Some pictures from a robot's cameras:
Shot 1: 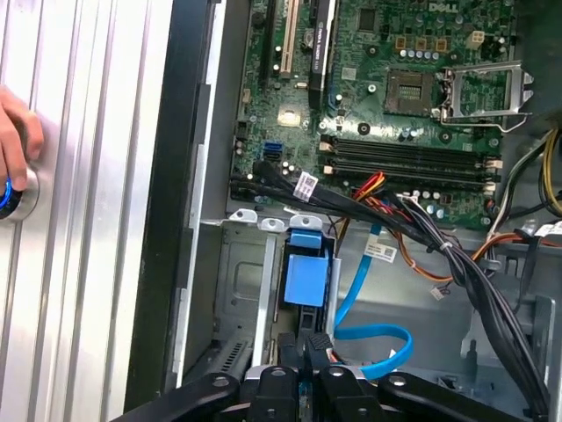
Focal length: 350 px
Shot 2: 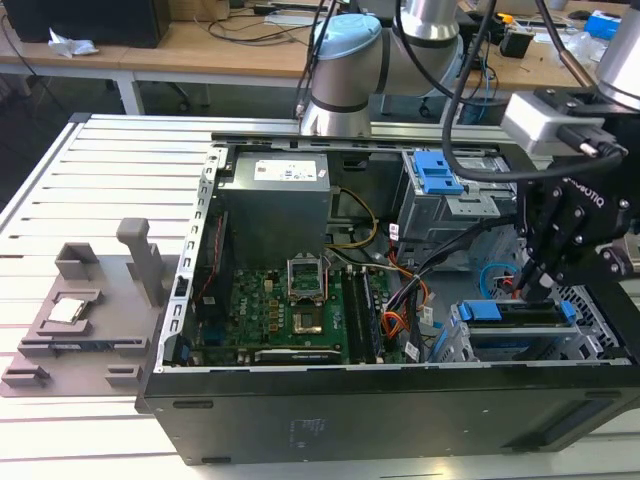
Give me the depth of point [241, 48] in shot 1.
Point [241, 48] in shot 1 sits about 12.7 inches away.
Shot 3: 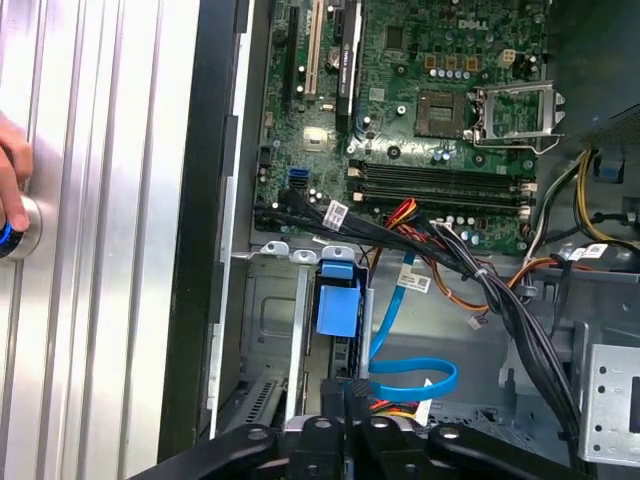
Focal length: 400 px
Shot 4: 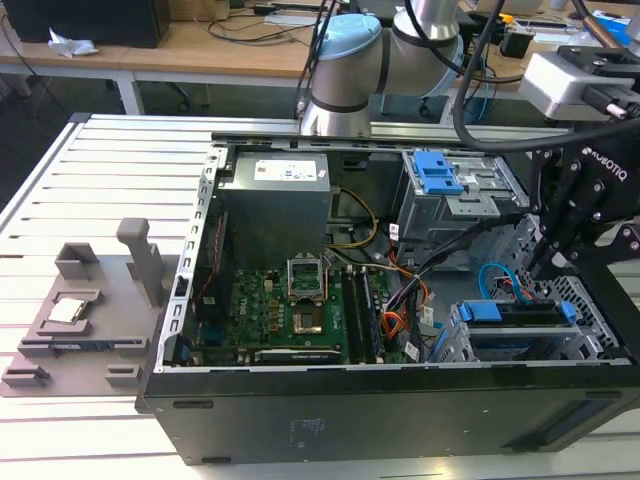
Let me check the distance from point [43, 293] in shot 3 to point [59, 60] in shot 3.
~9.0 inches
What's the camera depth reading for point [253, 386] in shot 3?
The camera is 13.5 inches from point [253, 386] in shot 3.
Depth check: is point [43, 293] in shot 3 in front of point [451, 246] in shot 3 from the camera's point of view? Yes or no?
No
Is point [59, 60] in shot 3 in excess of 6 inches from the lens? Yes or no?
Yes
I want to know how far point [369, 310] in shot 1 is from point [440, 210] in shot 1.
About 4.6 inches apart.
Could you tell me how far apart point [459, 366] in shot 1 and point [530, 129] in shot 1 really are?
roughly 9.0 inches
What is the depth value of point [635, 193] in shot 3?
13.9 inches from the camera.
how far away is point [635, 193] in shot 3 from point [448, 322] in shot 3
~8.0 inches
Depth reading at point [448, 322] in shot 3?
Roughly 14.3 inches.
